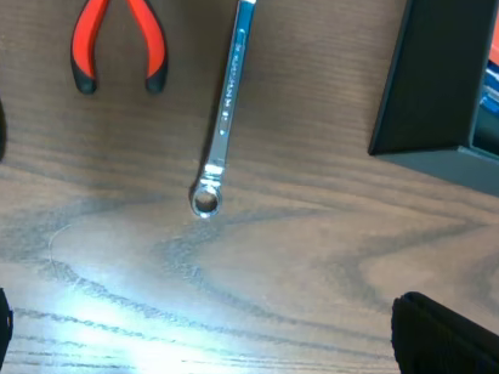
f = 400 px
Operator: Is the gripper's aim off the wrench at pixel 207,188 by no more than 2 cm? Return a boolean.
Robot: false
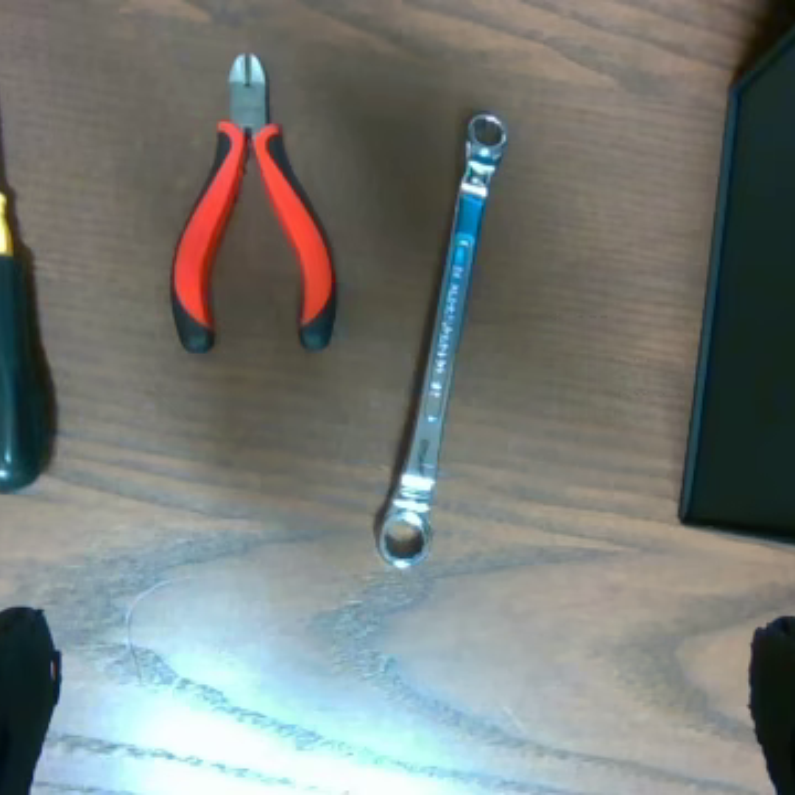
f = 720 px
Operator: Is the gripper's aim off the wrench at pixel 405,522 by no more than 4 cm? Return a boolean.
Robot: false
